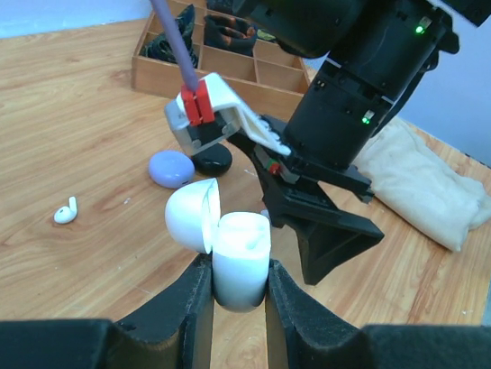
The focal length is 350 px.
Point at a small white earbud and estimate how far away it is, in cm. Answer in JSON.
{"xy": [67, 214], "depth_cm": 31.4}
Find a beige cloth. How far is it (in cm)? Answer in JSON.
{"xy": [445, 203], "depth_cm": 44.7}
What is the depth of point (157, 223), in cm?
34.3
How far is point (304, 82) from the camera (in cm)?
55.5
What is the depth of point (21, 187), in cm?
33.1
